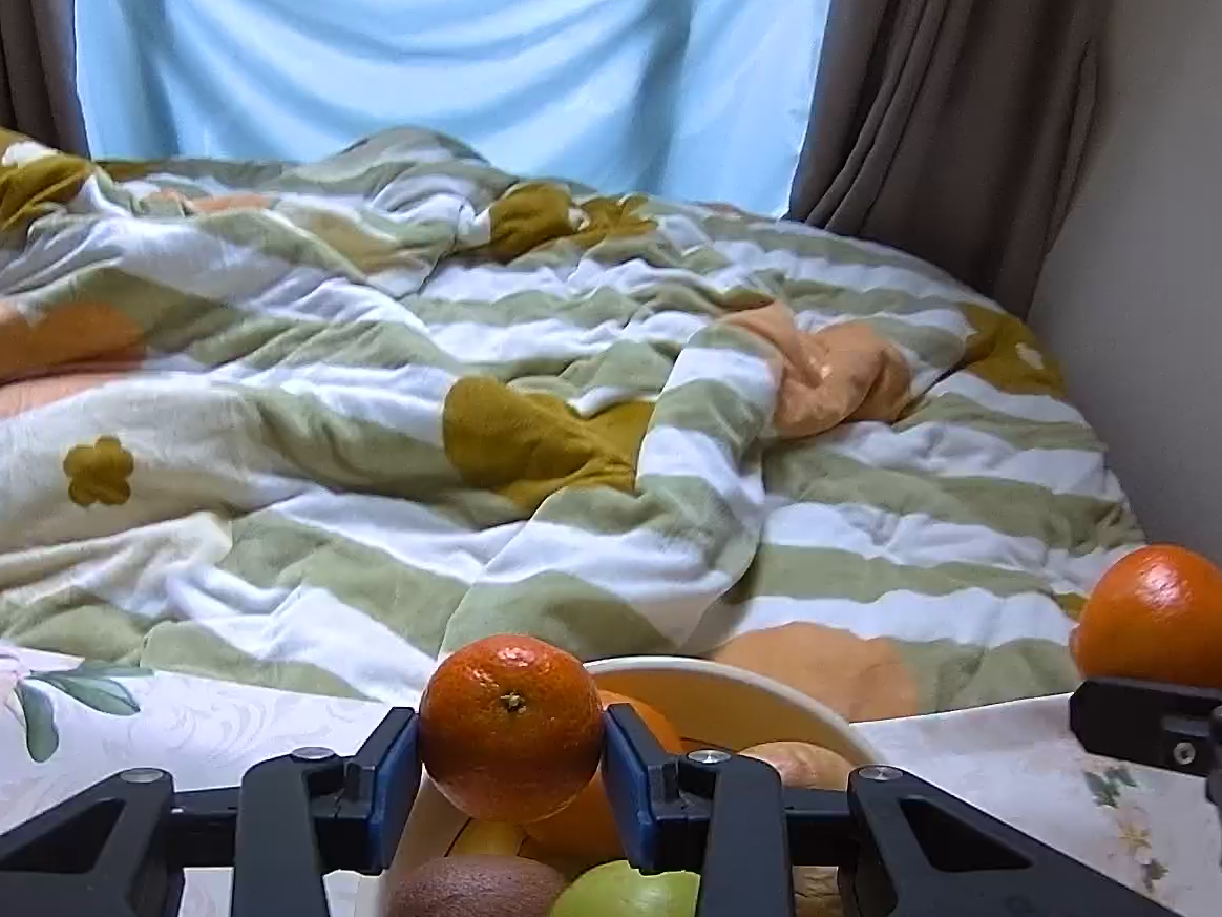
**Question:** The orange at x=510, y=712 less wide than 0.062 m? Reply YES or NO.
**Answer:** YES.

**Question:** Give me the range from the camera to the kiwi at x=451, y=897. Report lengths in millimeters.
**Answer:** I'd say 205 mm.

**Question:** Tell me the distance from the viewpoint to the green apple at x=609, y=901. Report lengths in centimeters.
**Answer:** Its depth is about 18 cm.

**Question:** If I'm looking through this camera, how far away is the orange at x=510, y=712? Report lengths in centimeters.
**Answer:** Maybe 13 cm.

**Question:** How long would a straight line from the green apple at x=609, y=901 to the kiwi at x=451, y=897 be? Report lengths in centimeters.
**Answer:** approx 5 cm

